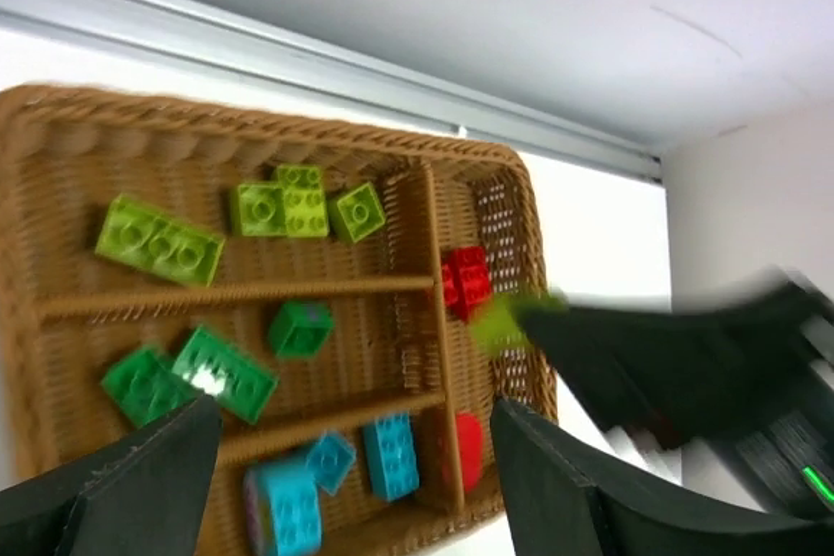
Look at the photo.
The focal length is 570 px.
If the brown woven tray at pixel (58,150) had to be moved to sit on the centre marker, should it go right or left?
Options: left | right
right
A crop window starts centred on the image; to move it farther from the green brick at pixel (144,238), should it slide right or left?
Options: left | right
right
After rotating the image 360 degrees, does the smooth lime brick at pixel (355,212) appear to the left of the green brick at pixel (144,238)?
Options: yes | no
no
